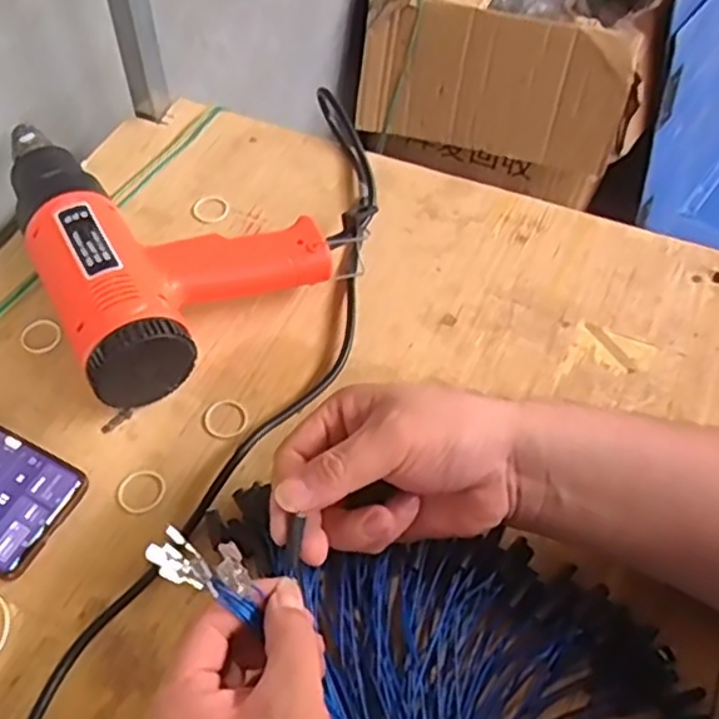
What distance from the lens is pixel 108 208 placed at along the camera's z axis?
1.746 feet

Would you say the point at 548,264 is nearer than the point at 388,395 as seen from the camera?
No

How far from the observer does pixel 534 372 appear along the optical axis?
52.6cm

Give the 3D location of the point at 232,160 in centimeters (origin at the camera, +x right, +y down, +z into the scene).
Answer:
(-11.2, -17.3, 65.6)

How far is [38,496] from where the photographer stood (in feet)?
1.488

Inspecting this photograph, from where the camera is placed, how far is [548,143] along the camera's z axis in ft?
4.271

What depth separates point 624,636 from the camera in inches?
16.50

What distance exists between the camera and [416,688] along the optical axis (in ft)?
1.291

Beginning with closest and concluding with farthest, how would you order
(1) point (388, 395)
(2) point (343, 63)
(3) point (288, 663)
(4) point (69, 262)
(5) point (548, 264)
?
(3) point (288, 663)
(1) point (388, 395)
(4) point (69, 262)
(5) point (548, 264)
(2) point (343, 63)

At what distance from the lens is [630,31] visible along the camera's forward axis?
1206mm

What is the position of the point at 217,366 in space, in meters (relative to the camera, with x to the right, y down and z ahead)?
(-0.100, 0.005, 0.524)

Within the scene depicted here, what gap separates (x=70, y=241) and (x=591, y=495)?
35.8 centimetres

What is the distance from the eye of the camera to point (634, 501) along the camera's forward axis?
0.390 metres

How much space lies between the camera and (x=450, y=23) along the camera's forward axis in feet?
4.093

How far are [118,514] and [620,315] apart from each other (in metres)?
0.370

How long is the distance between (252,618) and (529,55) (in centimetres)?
113.0

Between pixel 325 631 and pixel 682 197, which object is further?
pixel 682 197

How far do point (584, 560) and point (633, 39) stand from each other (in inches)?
40.30

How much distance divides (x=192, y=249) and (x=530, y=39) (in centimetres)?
91.2

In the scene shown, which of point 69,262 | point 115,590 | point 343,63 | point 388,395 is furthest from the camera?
point 343,63

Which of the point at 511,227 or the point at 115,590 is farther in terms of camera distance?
the point at 511,227

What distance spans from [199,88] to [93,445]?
1.917 feet

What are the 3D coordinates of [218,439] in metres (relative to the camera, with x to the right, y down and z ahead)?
(-0.093, 0.052, 0.490)
